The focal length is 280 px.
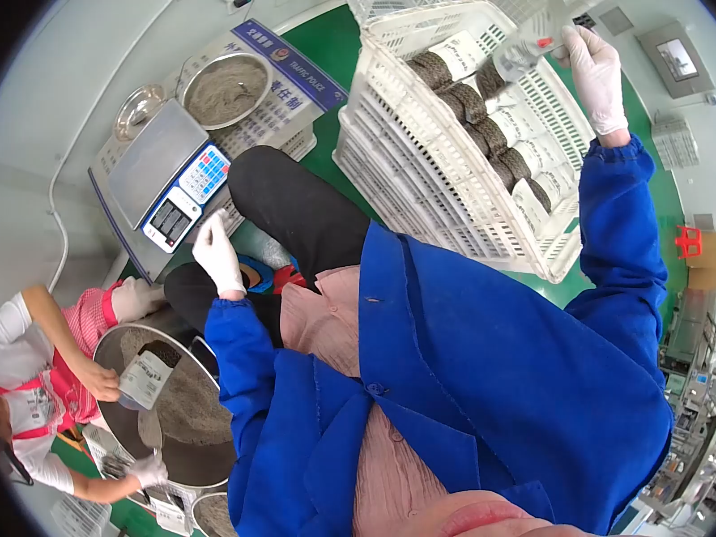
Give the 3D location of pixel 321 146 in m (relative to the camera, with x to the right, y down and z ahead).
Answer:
(-0.151, -0.491, 1.026)

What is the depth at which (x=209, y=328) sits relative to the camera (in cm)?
39.9

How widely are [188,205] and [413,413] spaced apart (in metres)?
0.663

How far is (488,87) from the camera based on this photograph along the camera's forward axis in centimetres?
31.2

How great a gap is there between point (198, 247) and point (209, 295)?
148 mm

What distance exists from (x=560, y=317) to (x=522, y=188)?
1.579 ft

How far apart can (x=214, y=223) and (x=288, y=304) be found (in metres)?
0.206

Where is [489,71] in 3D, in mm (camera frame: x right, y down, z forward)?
(188, -295, 294)

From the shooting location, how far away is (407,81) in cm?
37.8

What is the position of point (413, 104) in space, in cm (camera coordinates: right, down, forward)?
(9.4, -29.3, 41.9)

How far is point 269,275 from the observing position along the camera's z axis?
99.9cm

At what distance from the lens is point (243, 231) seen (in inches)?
39.20

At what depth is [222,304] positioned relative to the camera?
399 millimetres

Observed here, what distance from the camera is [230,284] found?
41.5cm

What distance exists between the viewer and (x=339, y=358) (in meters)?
0.381

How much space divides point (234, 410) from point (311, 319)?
0.217 m

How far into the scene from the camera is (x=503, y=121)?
576mm

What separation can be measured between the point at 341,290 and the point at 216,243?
0.730 ft
